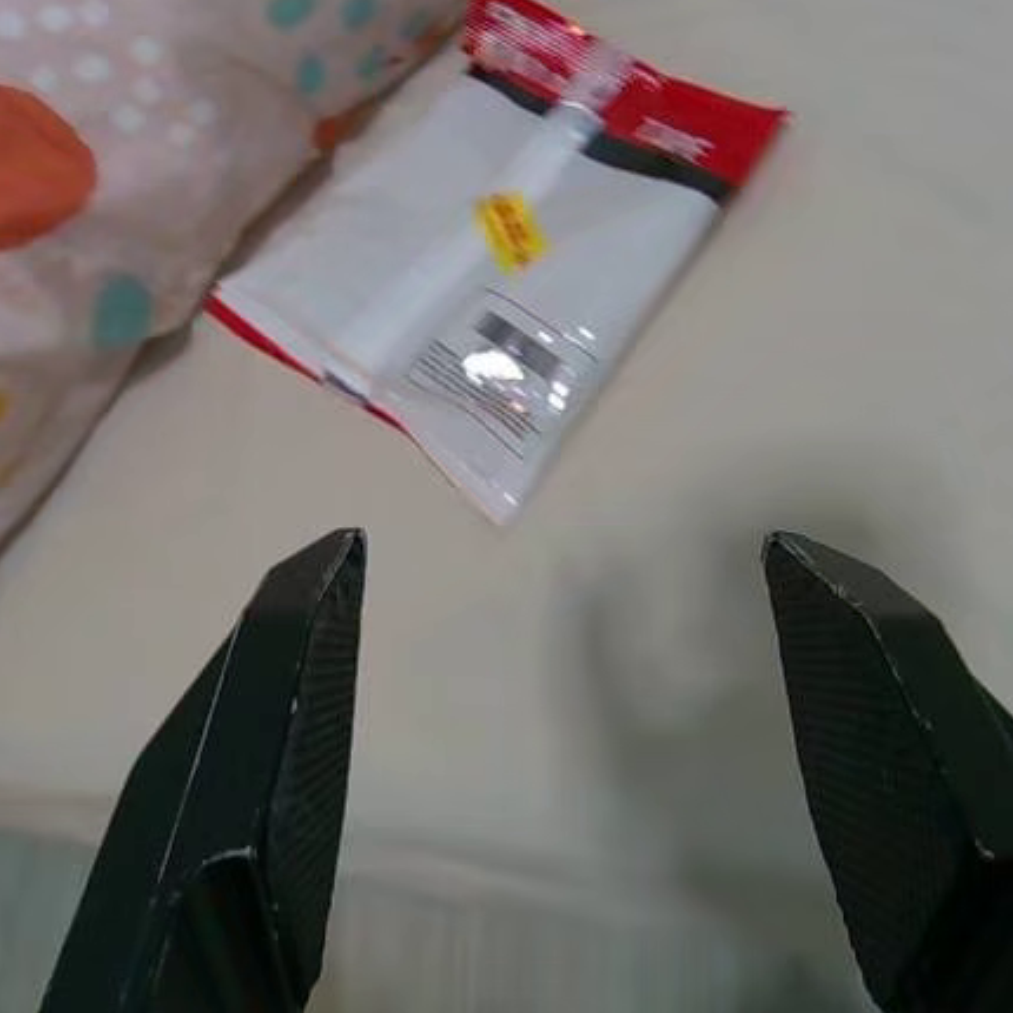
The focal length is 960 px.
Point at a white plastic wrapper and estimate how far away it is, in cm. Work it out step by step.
Location: (467, 286)
Edge pixels: (365, 401), (609, 48)
Apparent size = sqrt((609 - 365)^2 + (401 - 48)^2) = 429 px
Actual size ≈ 15.5 cm
Depth = focal length * actual size / apparent size = 960 * 15.5 / 429 = 34.7 cm
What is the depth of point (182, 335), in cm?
35.7
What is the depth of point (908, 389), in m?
0.271
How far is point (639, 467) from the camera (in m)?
0.287
